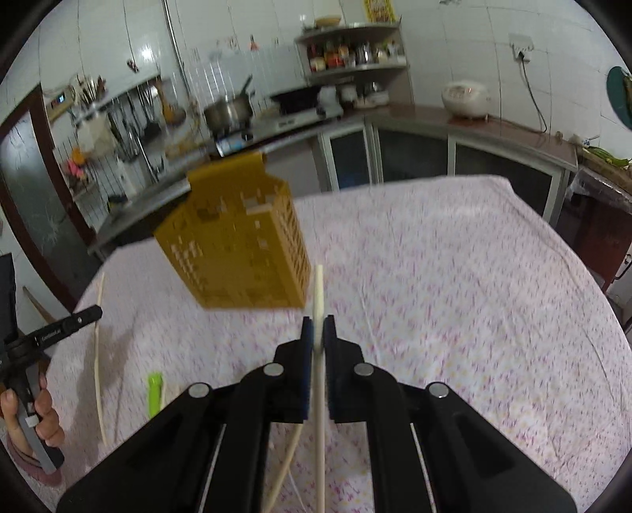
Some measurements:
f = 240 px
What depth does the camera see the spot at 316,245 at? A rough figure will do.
Depth: 36 centimetres.
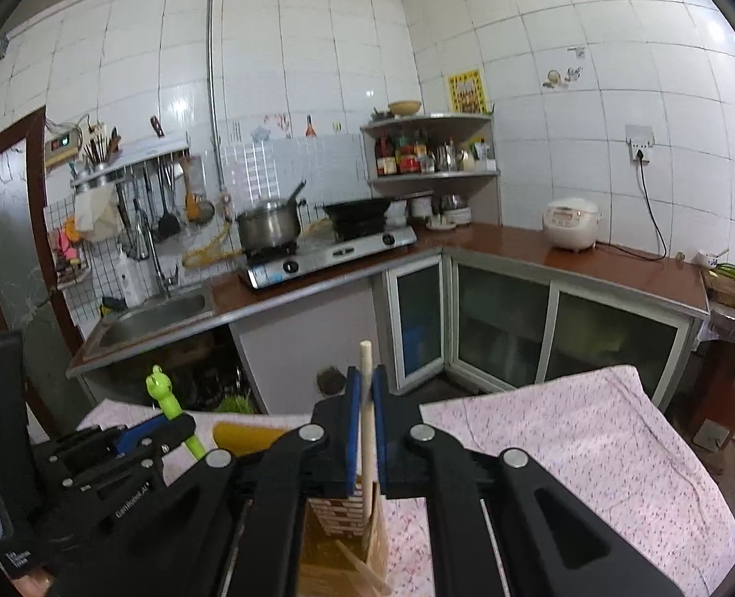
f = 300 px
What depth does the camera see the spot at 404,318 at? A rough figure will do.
Depth: 129 centimetres.
